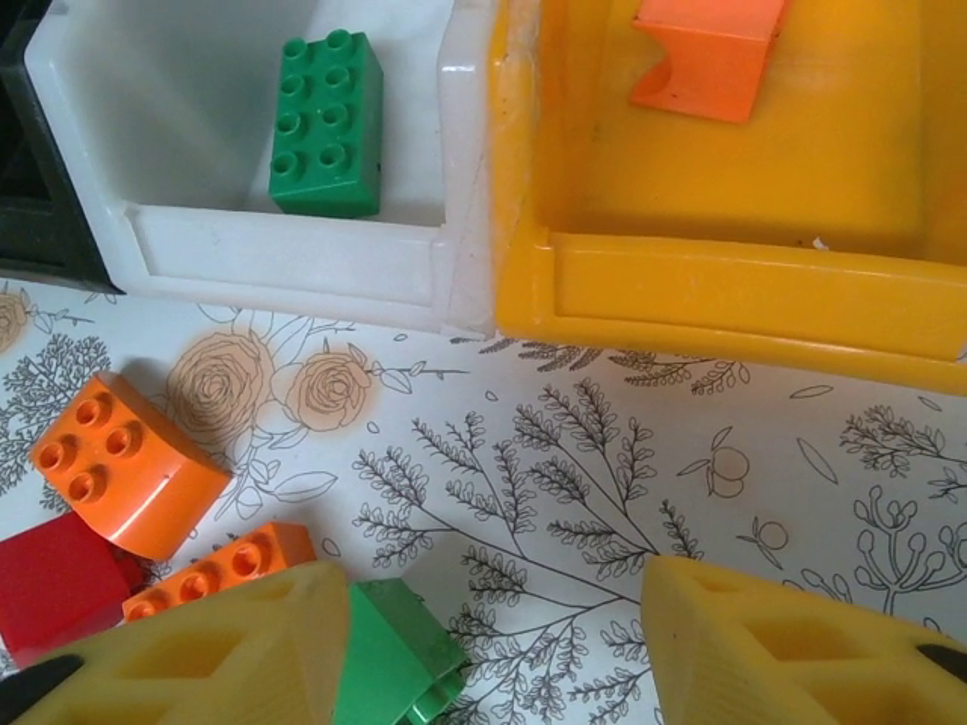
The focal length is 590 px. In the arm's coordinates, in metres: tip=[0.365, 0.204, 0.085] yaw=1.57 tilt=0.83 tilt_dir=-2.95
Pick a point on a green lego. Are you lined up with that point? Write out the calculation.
Green lego: pixel (327, 147)
Where the gripper would land if it went straight down: (548, 588)
Gap right in the image ≈ -0.060 m
Gap up in the image ≈ 0.133 m
Image right, in the arm's axes = (cos(yaw), sin(yaw)) = (cos(1.57), sin(1.57)) = (0.001, 1.000)
Image up, in the arm's axes = (-sin(yaw), cos(yaw)) = (-1.000, 0.001)
Move = gap right × image right + gap up × image up = -0.060 × (0.001, 1.000) + 0.133 × (-1.000, 0.001) = (-0.133, -0.060) m
New position = tip + move = (0.365, 0.204) + (-0.133, -0.060) = (0.232, 0.144) m
Distance to move = √((-0.133)² + (-0.060)²) = 0.146 m
Lined up (within 0.02 m)? 0.146 ≥ 0.02, so no
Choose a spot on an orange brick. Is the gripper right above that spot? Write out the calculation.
Orange brick: pixel (274, 547)
Where the gripper would land if it went straight down: (548, 588)
Gap right in the image ≈ -0.069 m
Gap up in the image ≈ 0.011 m
Image right, in the arm's axes = (cos(yaw), sin(yaw)) = (cos(1.57), sin(1.57)) = (0.001, 1.000)
Image up, in the arm's axes = (-sin(yaw), cos(yaw)) = (-1.000, 0.001)
Move = gap right × image right + gap up × image up = -0.069 × (0.001, 1.000) + 0.011 × (-1.000, 0.001) = (-0.011, -0.069) m
New position = tip + move = (0.365, 0.204) + (-0.011, -0.069) = (0.354, 0.135) m
Distance to move = √((-0.011)² + (-0.069)²) = 0.070 m
Lined up (within 0.02 m)? 0.070 ≥ 0.02, so no
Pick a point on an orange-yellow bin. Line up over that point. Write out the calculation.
Orange-yellow bin: pixel (606, 268)
Where the gripper would land if it went straight down: (548, 588)
Gap right in the image ≈ 0.023 m
Gap up in the image ≈ 0.067 m
Image right, in the arm's axes = (cos(yaw), sin(yaw)) = (cos(1.57), sin(1.57)) = (0.001, 1.000)
Image up, in the arm's axes = (-sin(yaw), cos(yaw)) = (-1.000, 0.001)
Move = gap right × image right + gap up × image up = 0.023 × (0.001, 1.000) + 0.067 × (-1.000, 0.001) = (-0.067, 0.023) m
New position = tip + move = (0.365, 0.204) + (-0.067, 0.023) = (0.298, 0.227) m
Distance to move = √((-0.067)² + 0.023²) = 0.071 m
Lined up already (within 0.02 m)? 0.071 ≥ 0.02, so no
